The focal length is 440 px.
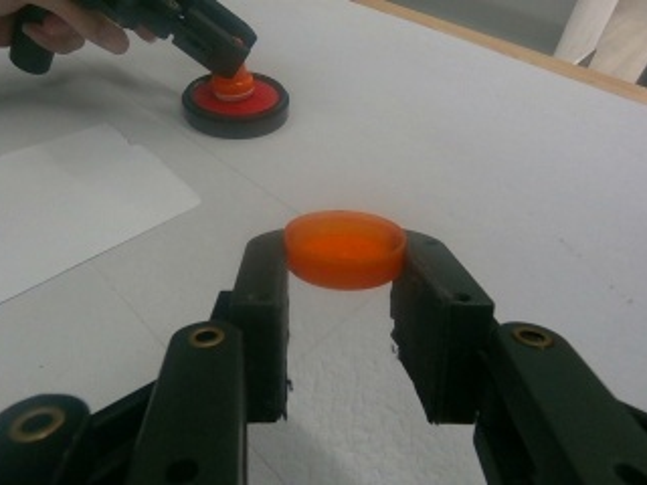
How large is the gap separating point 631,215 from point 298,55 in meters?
0.264

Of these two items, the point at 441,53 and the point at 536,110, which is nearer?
the point at 536,110

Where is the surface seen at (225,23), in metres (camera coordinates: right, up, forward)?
(-0.058, 0.130, 0.257)

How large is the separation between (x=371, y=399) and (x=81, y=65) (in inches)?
12.50

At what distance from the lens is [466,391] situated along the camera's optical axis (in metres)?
0.076

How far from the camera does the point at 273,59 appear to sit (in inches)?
13.95

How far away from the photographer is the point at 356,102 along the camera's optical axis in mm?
314

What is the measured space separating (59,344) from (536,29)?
5.441ft

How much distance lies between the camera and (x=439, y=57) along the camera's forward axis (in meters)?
0.385

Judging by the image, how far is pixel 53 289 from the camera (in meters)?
0.175

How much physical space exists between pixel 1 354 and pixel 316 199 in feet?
0.500

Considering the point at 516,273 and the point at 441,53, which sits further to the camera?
the point at 441,53

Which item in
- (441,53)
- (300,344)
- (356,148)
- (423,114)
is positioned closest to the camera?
(300,344)

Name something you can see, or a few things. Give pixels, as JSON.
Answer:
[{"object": "shallow orange cap", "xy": [344, 247]}]

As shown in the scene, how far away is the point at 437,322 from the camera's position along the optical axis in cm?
7.5

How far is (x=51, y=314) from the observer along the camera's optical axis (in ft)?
0.548

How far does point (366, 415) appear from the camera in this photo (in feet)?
0.498

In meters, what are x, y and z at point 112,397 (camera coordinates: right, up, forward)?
(-0.072, -0.053, 0.147)
